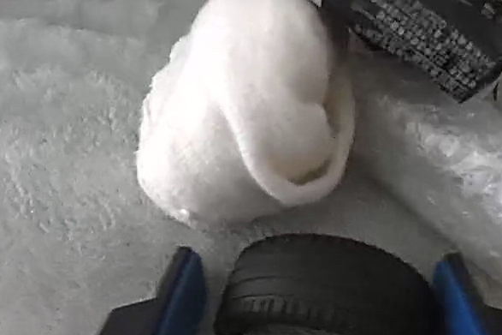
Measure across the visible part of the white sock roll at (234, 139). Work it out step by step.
True span ≈ 5.3 cm
Edges: (173, 217), (326, 25)
Apparent span = sqrt((326 - 173)^2 + (217 - 25)^2) = 246 px
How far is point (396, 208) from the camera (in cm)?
13.8
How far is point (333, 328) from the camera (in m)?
0.093
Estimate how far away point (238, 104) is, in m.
0.097
